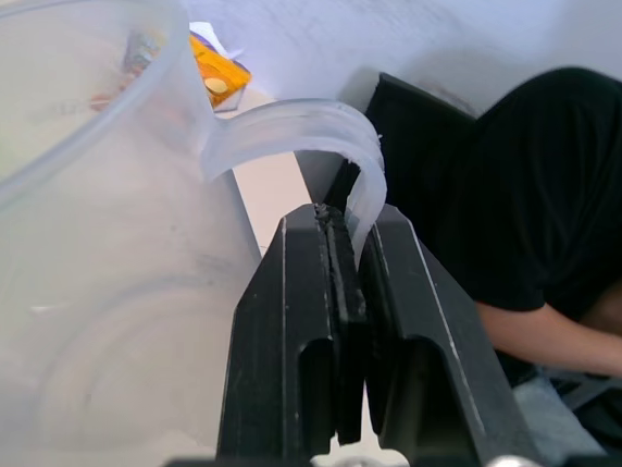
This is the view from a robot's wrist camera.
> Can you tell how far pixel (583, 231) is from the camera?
Pixel (583, 231) sits about 58.9 cm away.
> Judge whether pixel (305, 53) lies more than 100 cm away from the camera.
no
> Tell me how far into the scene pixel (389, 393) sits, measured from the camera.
Pixel (389, 393) sits about 6.3 cm away.
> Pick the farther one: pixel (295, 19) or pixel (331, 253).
Farther: pixel (295, 19)
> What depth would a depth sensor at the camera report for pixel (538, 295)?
About 63.7 cm from the camera.
